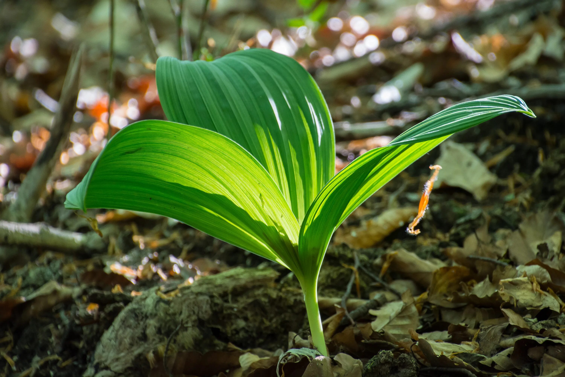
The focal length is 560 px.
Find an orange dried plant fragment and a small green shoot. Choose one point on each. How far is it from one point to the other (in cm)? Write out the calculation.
Orange dried plant fragment: at (424, 200), depth ≈ 25.8 cm
Small green shoot: at (258, 161), depth ≈ 23.9 cm
Difference in the image plane ≈ 7.7 cm
Depth difference = 25.8 - 23.9 = 1.9 cm
Distance = sqrt(difference in the image plane^2 + depth difference^2) = sqrt(7.7^2 + 1.9^2) = 7.9 cm
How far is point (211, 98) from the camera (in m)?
0.280
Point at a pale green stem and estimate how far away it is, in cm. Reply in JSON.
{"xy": [314, 317], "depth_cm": 26.5}
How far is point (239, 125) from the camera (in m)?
0.281
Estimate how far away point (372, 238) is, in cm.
38.8
